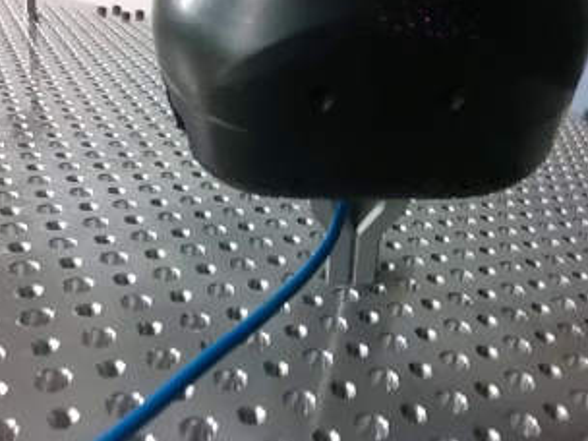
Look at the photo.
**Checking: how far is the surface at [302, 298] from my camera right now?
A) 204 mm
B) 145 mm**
A

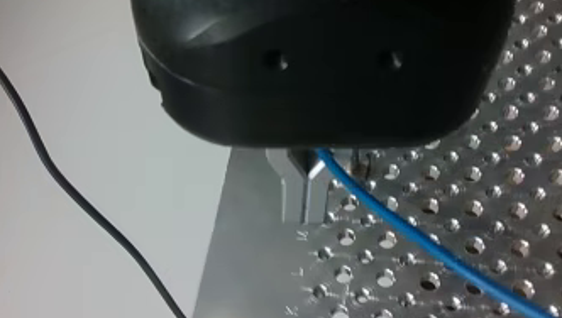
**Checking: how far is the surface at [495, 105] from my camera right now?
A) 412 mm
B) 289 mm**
B

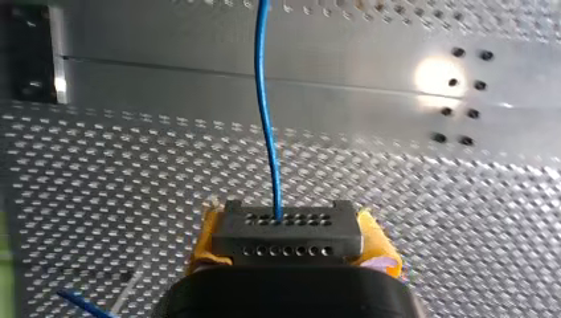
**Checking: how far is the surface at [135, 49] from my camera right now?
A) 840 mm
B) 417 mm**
B

